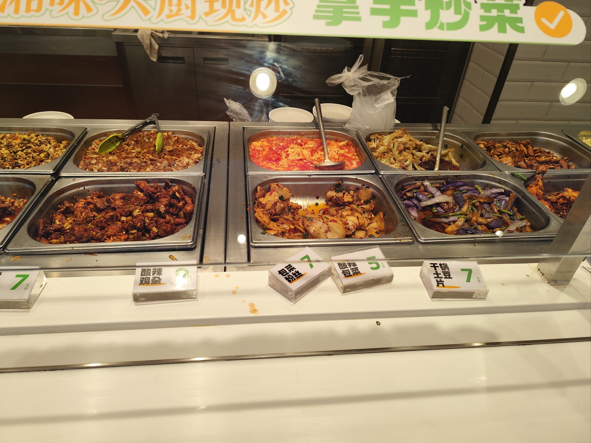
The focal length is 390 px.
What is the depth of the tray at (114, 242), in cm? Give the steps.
Edges: (11, 240), (197, 235)
Physical size ≈ 39.5 cm
Size in the image = √((197 - 11)² + (240 - 235)²) = 186 px
Distance from the camera = focal length × physical size / size in the image = 390 × 39.5 / 186 = 82.8 cm
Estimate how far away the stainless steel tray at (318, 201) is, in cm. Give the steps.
Edges: (249, 223), (405, 222)
Physical size ≈ 35.1 cm
Size in the image = √((405 - 249)² + (223 - 222)²) = 156 px
Distance from the camera = focal length × physical size / size in the image = 390 × 35.1 / 156 = 87.8 cm
